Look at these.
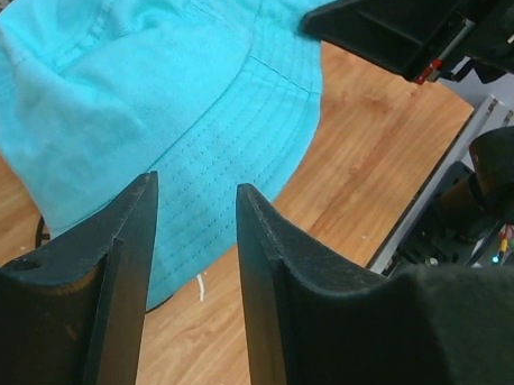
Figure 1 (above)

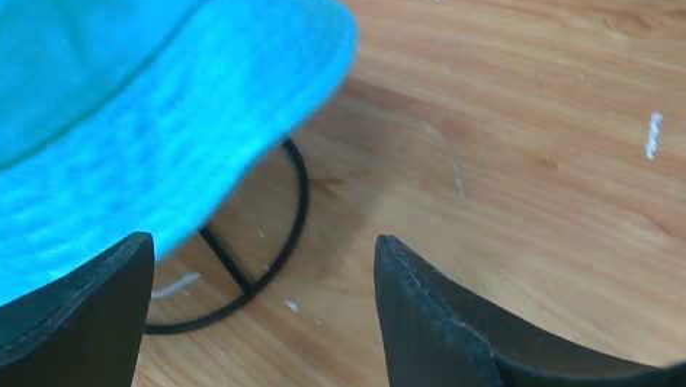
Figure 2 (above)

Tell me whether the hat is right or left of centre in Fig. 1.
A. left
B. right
A.
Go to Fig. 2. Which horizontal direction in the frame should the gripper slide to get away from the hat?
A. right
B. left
A.
